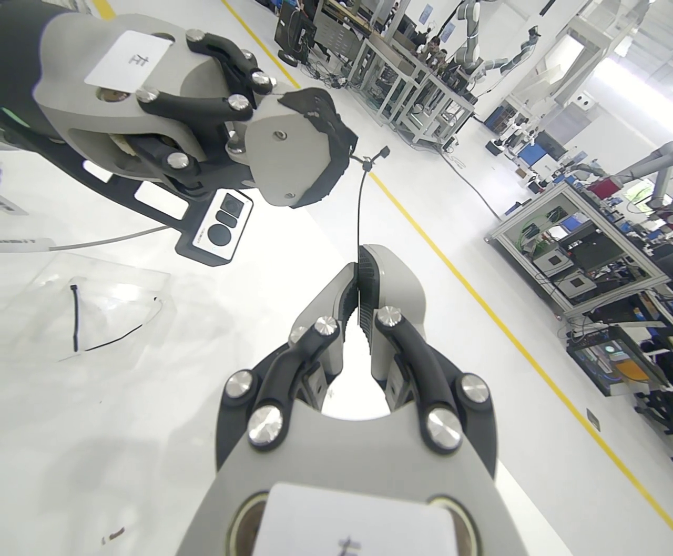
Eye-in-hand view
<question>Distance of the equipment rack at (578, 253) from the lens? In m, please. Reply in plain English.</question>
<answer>The z-distance from the camera to the equipment rack at (578, 253) is 2.57 m.</answer>
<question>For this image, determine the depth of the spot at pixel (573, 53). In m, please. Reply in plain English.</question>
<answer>As far as I can tell, the spot at pixel (573, 53) is 4.28 m from the camera.</answer>
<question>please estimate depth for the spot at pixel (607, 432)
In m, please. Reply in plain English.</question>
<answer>The spot at pixel (607, 432) sits 1.84 m from the camera.</answer>
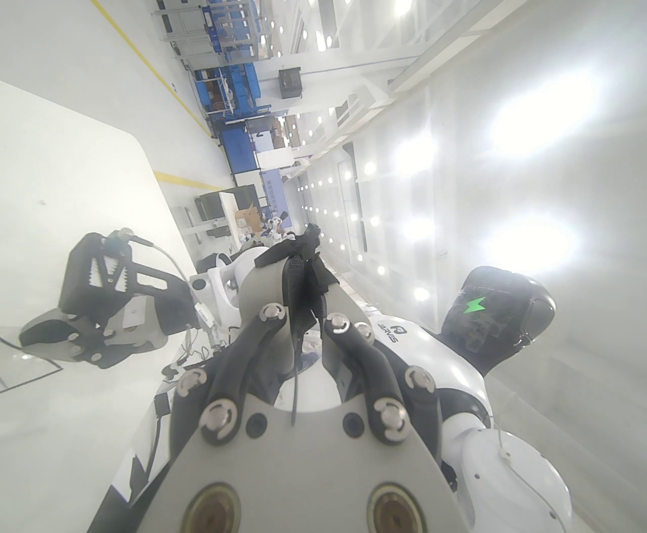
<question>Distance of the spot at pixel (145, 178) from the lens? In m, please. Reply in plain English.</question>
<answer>The z-distance from the camera to the spot at pixel (145, 178) is 0.71 m.</answer>
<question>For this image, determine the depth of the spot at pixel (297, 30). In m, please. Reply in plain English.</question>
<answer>As far as I can tell, the spot at pixel (297, 30) is 5.50 m from the camera.</answer>
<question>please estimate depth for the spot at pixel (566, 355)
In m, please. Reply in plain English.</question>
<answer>The spot at pixel (566, 355) sits 3.24 m from the camera.</answer>
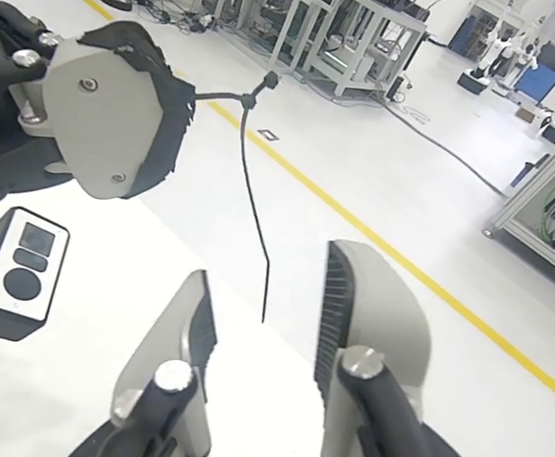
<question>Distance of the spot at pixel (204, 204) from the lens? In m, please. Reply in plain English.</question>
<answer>The z-distance from the camera to the spot at pixel (204, 204) is 1.80 m.</answer>
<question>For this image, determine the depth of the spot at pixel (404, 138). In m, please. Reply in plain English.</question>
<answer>As far as I can tell, the spot at pixel (404, 138) is 3.85 m from the camera.</answer>
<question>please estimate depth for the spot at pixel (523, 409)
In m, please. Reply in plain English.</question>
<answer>The spot at pixel (523, 409) sits 1.63 m from the camera.</answer>
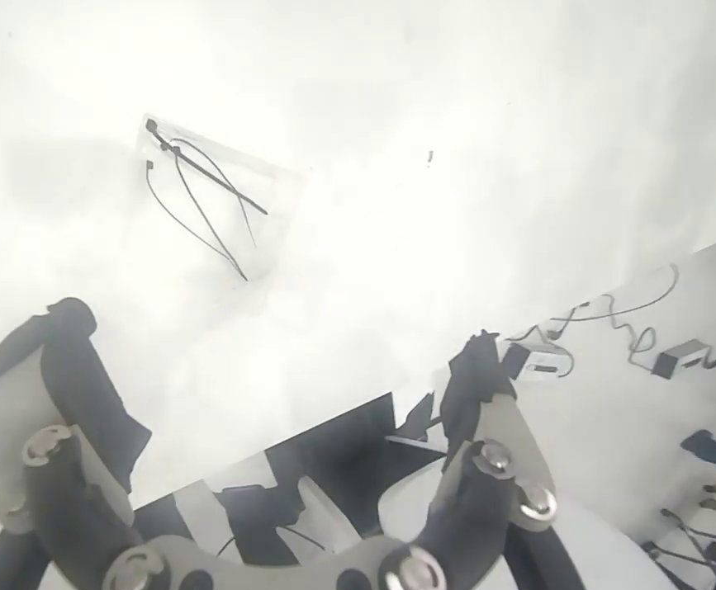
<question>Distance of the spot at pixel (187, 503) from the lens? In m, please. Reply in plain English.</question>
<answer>The z-distance from the camera to the spot at pixel (187, 503) is 0.82 m.</answer>
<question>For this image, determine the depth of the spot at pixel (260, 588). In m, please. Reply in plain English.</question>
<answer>As far as I can tell, the spot at pixel (260, 588) is 0.05 m from the camera.</answer>
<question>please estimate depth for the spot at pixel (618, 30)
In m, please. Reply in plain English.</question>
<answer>The spot at pixel (618, 30) sits 0.37 m from the camera.</answer>
